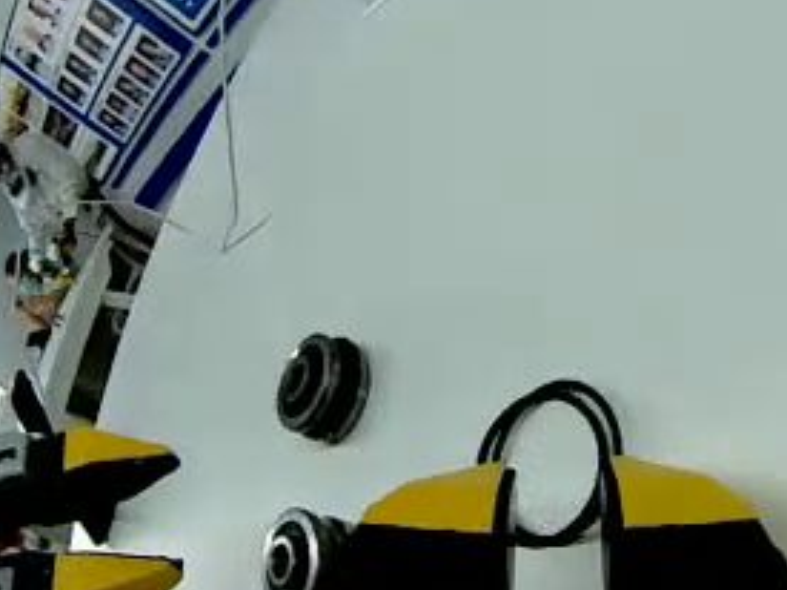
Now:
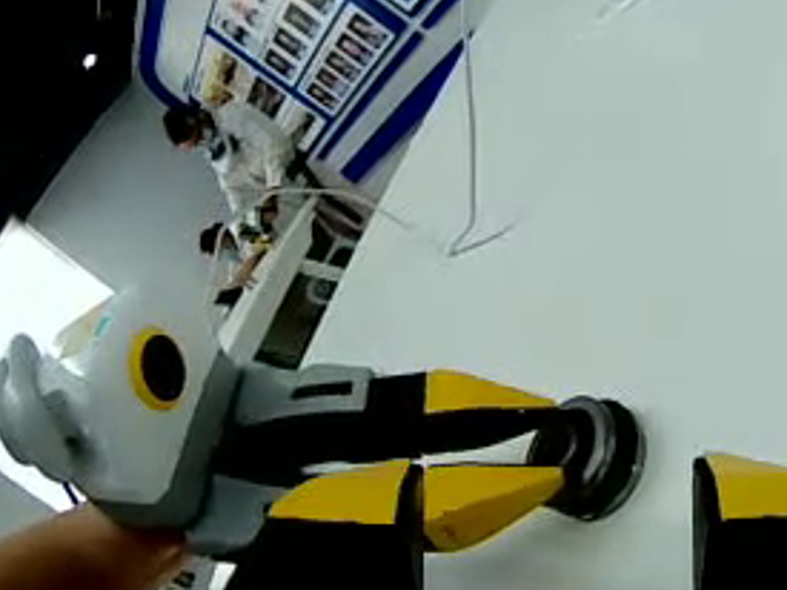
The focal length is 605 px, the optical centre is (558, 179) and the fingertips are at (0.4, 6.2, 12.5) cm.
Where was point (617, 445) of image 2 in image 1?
[342, 373]
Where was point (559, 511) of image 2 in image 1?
[301, 433]
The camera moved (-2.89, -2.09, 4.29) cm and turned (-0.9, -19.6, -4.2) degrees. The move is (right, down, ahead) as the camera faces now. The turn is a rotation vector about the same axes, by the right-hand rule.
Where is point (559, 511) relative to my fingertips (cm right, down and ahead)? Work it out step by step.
In image 1: (301, 433)
Lens distortion: significant, but it mostly cancels in the depth
Without the rotation = (301, 433) rotated by (0.9, 19.6, 4.2) degrees = (507, 391)
Parallax in y = 391 − 511 = -120 px
Pixels from centre = 391 − 179 = 212 px
Depth = (focal length × move down − pixels from centre × move ahead) ÷ parallax = (605 × (-2.09) − 212 × 4.29) ÷ (-120) = (-1264.45 − 909.48) ÷ (-120) = -2173.93 ÷ (-120) = 18.1 cm
Right of the camera ≈ 0.0 cm
Down from the camera ≈ 11.1 cm
Offset = (right, down, depth) − fingertips = (0.0, 11.1, 18.1) − (0.4, 6.2, 12.5) = (-0.4, 4.9, 5.6) cm
Is that point where the fingertips would close? no
